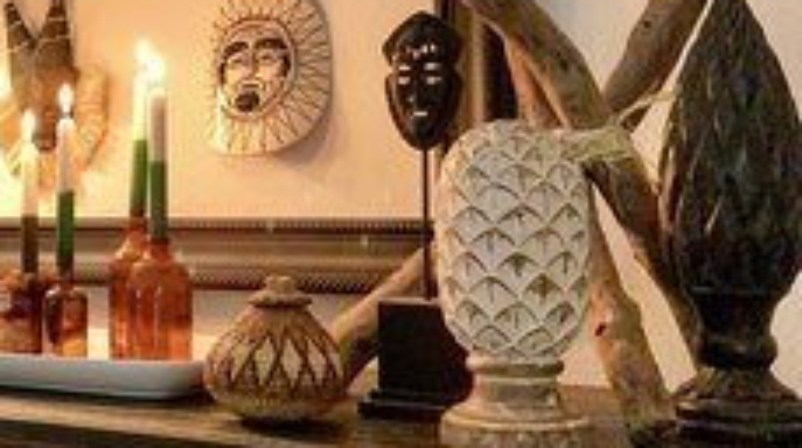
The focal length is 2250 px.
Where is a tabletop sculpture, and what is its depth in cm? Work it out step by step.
Location: (418, 320)
Endpoints: (418, 418), (425, 12)
Size in the image = √((425 - 418)² + (418 - 12)²) = 406 px
Actual size ≈ 38.6 cm
Distance = focal length · actual size / size in the image = 2250 · 38.6 / 406 = 213.9 cm
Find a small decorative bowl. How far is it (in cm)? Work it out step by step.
Location: (274, 358)
Endpoints: (271, 421), (281, 278)
Size in the image = √((281 - 271)² + (421 - 278)²) = 143 px
Actual size ≈ 13.3 cm
Distance = focal length · actual size / size in the image = 2250 · 13.3 / 143 = 209.3 cm
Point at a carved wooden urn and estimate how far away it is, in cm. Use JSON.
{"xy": [513, 288], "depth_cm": 194.7}
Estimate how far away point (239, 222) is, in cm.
258.9
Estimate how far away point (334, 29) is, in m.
2.536
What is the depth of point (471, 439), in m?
1.945
